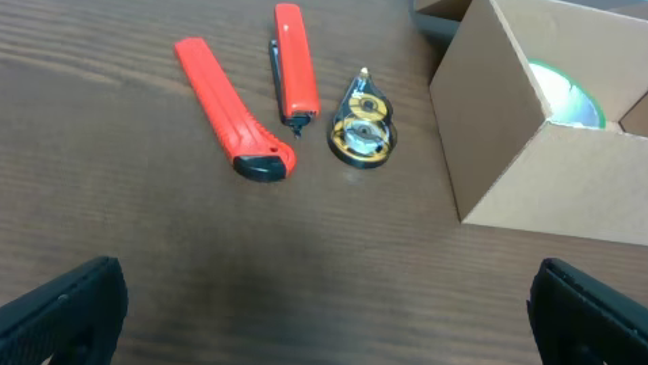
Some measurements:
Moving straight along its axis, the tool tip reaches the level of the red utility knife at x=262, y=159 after 6.2 inches.
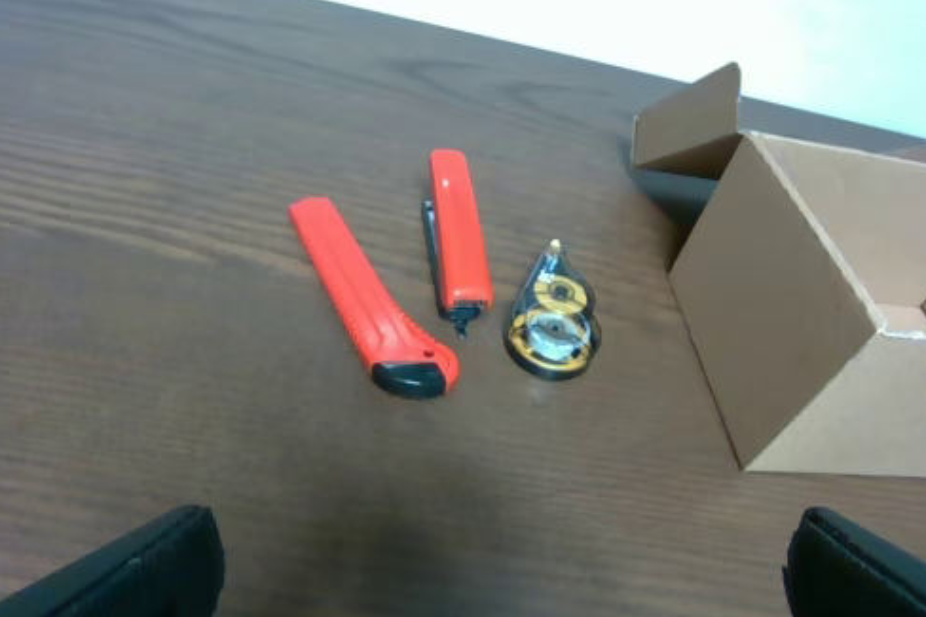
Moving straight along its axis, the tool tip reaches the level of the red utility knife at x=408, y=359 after 6.4 inches.
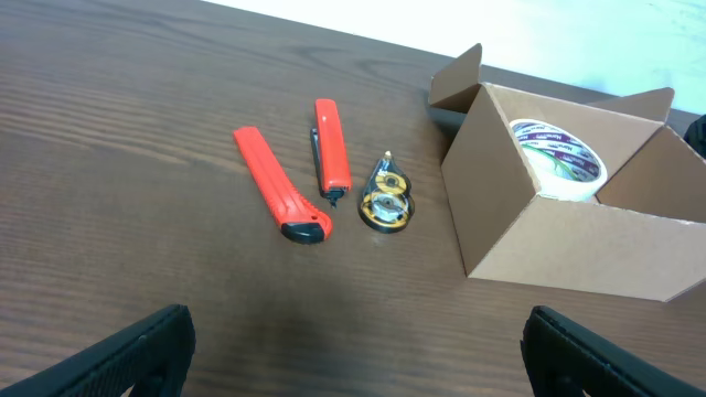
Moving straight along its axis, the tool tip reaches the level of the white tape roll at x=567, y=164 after 8.5 inches.
